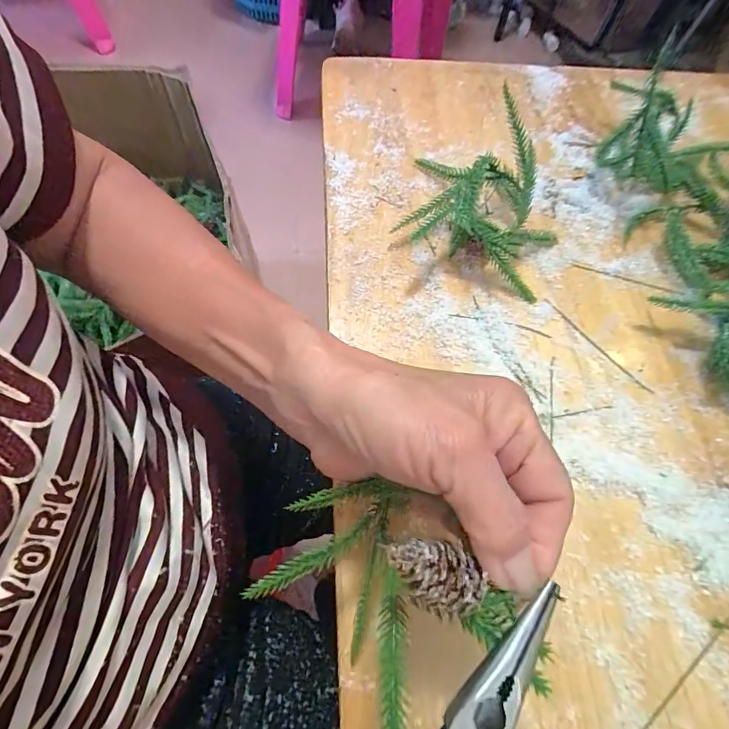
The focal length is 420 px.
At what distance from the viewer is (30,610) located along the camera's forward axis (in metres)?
0.184

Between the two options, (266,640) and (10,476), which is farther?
(266,640)

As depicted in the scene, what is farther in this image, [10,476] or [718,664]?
[718,664]

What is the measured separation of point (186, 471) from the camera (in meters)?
0.314

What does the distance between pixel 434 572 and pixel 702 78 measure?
0.559 metres

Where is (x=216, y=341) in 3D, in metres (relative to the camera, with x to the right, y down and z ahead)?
(-0.072, -0.011, 0.206)

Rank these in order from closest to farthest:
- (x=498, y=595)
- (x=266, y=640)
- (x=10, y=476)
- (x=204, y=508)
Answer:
(x=498, y=595), (x=10, y=476), (x=204, y=508), (x=266, y=640)

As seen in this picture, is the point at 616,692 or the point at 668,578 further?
the point at 668,578

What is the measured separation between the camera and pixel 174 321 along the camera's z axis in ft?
0.702

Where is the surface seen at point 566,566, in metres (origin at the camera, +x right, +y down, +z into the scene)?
(0.113, 0.113, 0.236)

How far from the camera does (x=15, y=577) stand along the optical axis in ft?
0.582

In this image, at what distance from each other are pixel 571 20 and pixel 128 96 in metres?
1.726

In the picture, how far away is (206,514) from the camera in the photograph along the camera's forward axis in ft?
1.010

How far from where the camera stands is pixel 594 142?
381 millimetres

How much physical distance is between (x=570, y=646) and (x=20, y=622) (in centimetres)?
25.9

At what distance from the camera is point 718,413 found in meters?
0.283

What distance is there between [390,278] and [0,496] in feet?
0.810

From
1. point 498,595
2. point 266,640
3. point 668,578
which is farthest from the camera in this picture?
point 266,640

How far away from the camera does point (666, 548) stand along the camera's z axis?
242mm

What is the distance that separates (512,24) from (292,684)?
2.186 metres

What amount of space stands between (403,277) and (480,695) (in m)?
0.245

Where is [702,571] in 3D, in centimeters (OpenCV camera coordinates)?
(19.1, 11.7, 23.9)

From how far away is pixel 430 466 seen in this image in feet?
0.460
